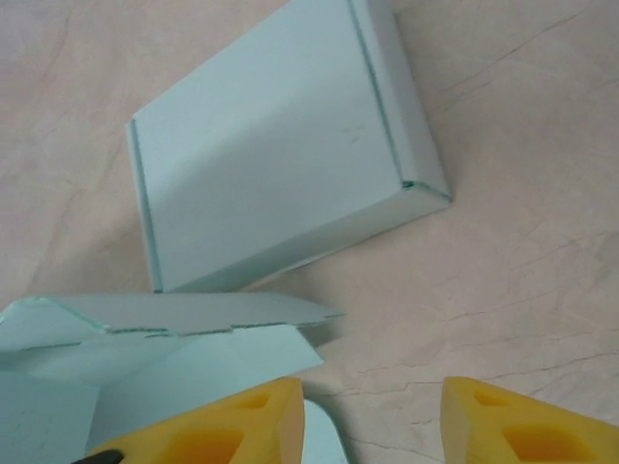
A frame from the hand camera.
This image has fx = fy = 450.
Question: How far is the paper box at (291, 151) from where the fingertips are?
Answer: 12.5 cm

